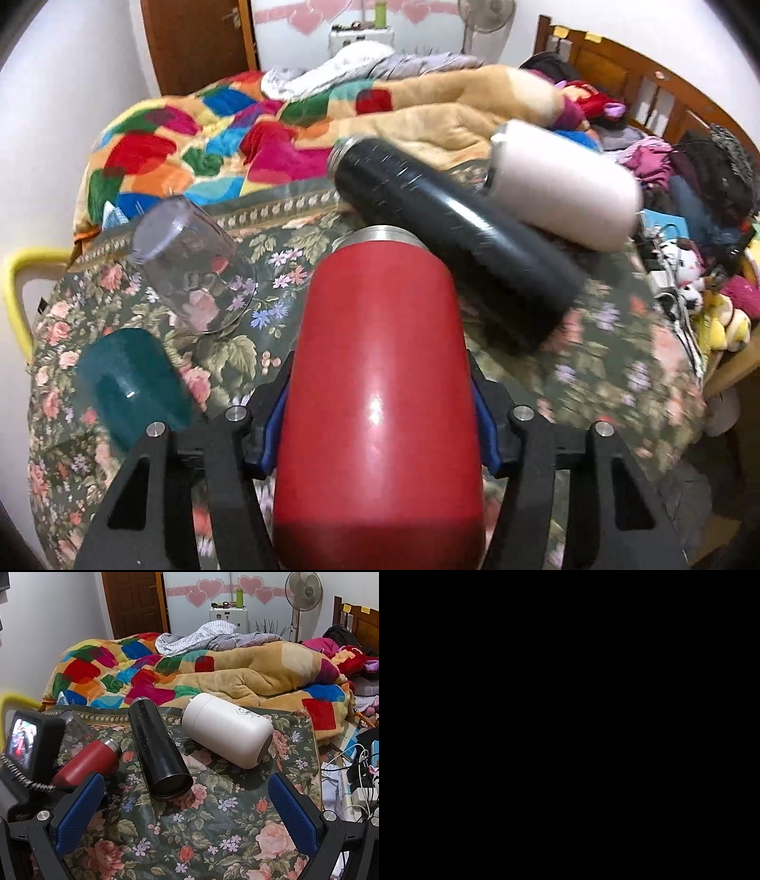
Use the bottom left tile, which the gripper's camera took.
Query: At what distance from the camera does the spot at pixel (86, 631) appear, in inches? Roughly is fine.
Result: The spot at pixel (86, 631) sits about 78 inches away.
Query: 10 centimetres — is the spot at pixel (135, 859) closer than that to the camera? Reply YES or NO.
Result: NO.
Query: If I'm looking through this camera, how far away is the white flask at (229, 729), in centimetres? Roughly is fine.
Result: The depth is 27 centimetres.
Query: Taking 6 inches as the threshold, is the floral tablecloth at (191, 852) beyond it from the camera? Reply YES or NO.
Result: YES.
